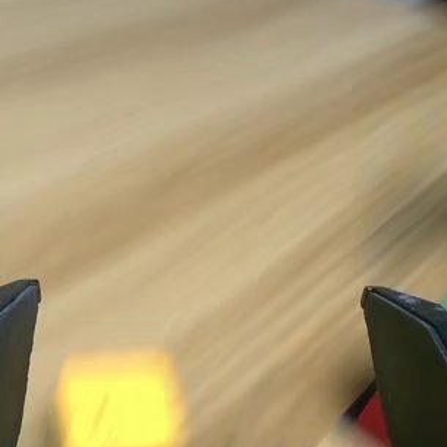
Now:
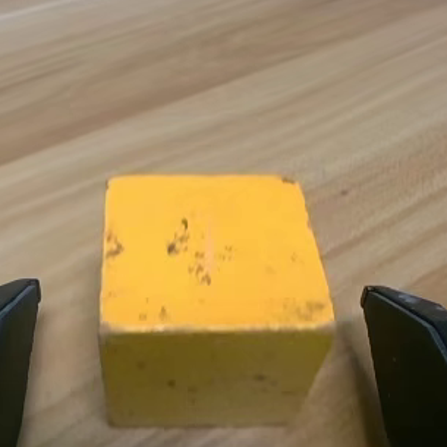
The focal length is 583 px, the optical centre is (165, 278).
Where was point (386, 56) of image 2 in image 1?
[213, 228]
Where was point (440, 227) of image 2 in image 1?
[253, 359]
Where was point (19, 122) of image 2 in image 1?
out of view
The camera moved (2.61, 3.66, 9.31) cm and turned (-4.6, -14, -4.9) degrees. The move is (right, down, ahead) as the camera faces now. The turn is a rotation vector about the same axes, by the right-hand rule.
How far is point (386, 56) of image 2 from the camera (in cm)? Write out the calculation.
In image 1: (213, 228)
Lens distortion: small
Corrected for the turn = (213, 228) rotated by (4.6, 14, 4.9) degrees = (370, 187)
Parallax in y = 187 - 56 = 131 px
Pixels from centre = 187 - 278 = -91 px
Depth = (focal length * move down - pixels from centre * move ahead) / parallax = (583 * 3.66 - (-91) * 9.31) / 131 = (2133.78 - (-847.21)) / 131 = 2980.99 / 131 = 22.8 cm
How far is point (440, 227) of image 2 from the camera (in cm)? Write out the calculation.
In image 1: (253, 359)
Lens distortion: small
Corrected for the turn = (253, 359) rotated by (4.6, 14, 4.9) degrees = (400, 329)
Parallax in y = 329 - 227 = 102 px
Pixels from centre = 329 - 278 = 51 px
Depth = (focal length * move down - pixels from centre * move ahead) / parallax = (583 * 3.66 - 51 * 9.31) / 102 = (2133.78 - 474.81) / 102 = 1658.97 / 102 = 16.3 cm
